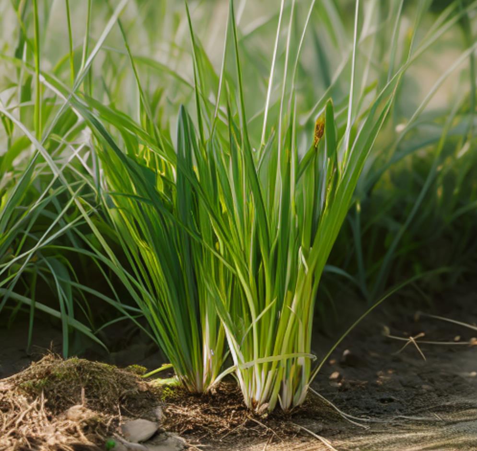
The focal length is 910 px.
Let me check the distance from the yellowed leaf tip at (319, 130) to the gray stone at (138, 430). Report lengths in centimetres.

27.4

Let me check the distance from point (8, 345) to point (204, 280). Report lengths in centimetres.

22.6

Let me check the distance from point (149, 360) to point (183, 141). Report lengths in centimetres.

23.4

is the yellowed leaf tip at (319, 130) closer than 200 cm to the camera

yes

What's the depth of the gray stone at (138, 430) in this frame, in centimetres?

70.1

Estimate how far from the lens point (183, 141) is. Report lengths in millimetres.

765

